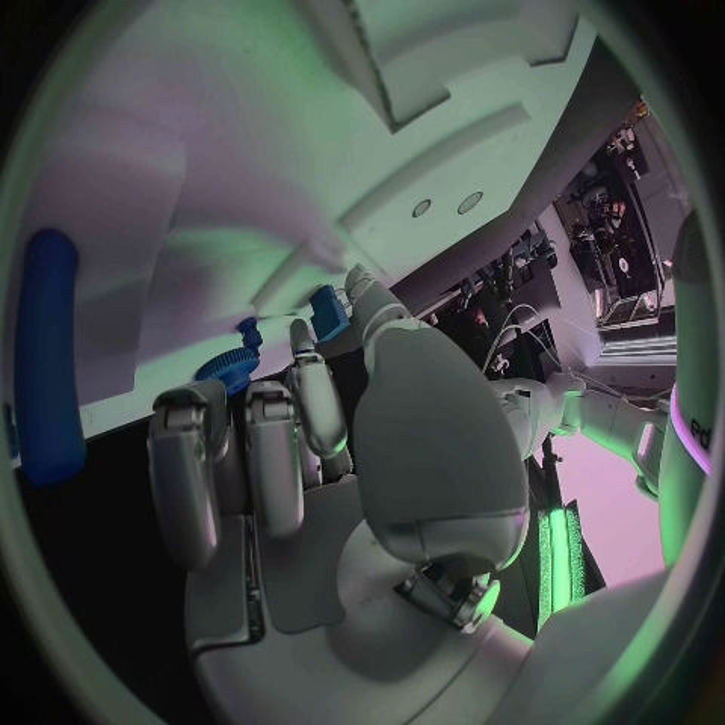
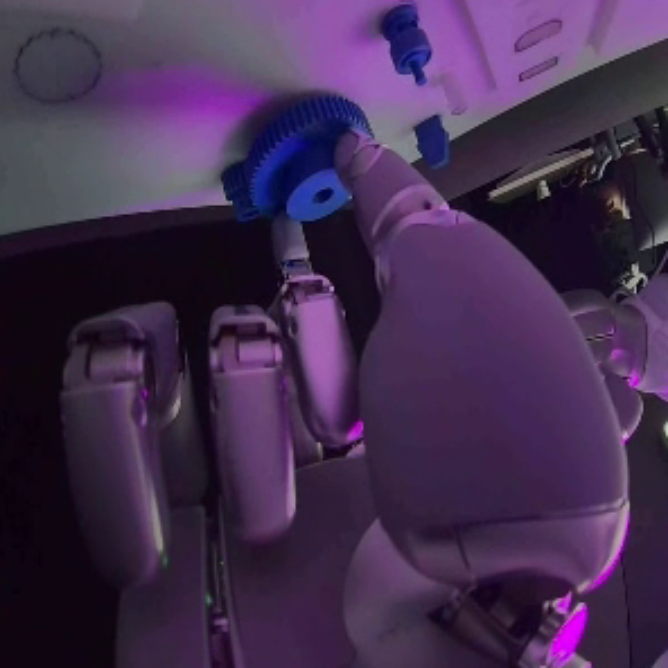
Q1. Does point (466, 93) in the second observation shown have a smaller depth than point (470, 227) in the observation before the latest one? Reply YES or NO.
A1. YES

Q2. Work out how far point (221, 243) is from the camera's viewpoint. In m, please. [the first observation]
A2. around 0.063 metres

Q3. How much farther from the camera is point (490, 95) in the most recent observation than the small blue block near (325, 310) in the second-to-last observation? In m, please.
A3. 0.020 metres

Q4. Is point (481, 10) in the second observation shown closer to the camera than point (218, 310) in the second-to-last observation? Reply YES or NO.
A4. YES

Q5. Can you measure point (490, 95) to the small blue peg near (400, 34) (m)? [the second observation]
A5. around 0.115 metres

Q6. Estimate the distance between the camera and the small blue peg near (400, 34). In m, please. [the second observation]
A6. around 0.076 metres

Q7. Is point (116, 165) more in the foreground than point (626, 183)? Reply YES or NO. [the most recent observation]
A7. YES

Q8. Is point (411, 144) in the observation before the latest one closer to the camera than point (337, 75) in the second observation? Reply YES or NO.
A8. YES

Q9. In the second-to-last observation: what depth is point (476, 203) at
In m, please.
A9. around 0.123 metres

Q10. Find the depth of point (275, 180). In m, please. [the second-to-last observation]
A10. around 0.055 metres

